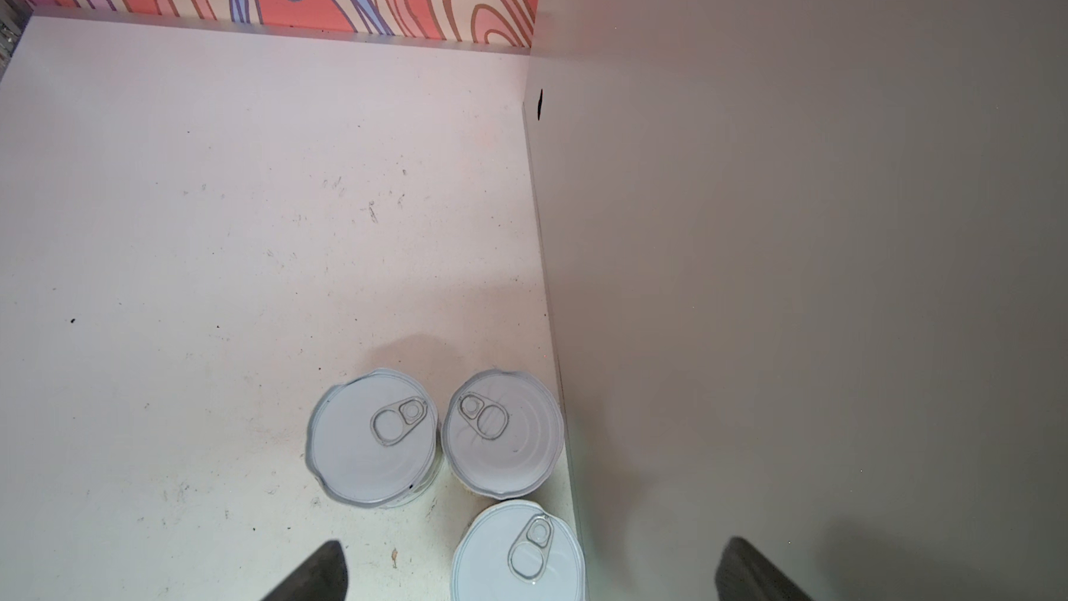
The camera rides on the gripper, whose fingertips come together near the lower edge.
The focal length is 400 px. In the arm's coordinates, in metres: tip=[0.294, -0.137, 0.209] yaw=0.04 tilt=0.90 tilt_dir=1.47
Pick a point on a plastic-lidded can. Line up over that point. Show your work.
Plastic-lidded can: pixel (517, 561)
Where the gripper would land: (484, 549)
Gap right in the picture ≈ 0.019 m
Gap up in the picture ≈ -0.006 m
Picture right, in the arm's axes = (cos(yaw), sin(yaw)) = (cos(0.04), sin(0.04)) = (0.999, 0.040)
Picture up, in the arm's axes = (-sin(yaw), cos(yaw)) = (-0.040, 0.999)
Move = gap right · picture right + gap up · picture up = 0.019 · (0.999, 0.040) + (-0.006) · (-0.040, 0.999) = (0.019, -0.005) m
Target = tip + move = (0.294, -0.137) + (0.019, -0.005) = (0.313, -0.142) m
Length of the move = √(0.019² + (-0.005)²) = 0.01965 m
Lined up to begin with (within 0.02 m)? 0.01965 < 0.02, so yes
